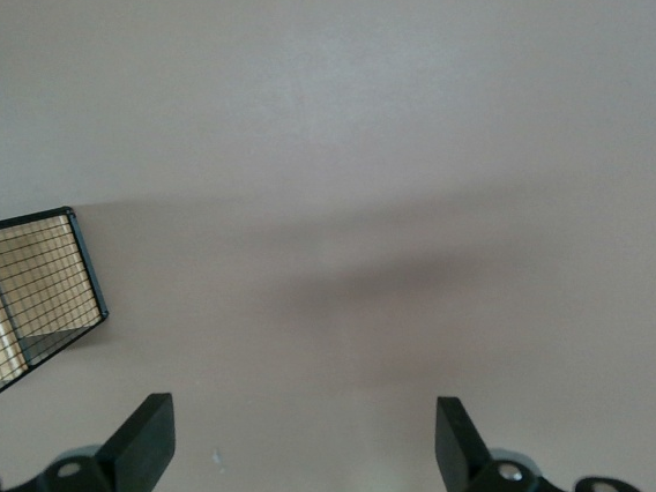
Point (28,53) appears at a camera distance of 54.0 cm.
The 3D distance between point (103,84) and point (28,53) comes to 9.5 cm.
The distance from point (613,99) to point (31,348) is 70.6 cm.
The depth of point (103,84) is 54.2 cm.
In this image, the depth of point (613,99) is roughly 50.2 cm.
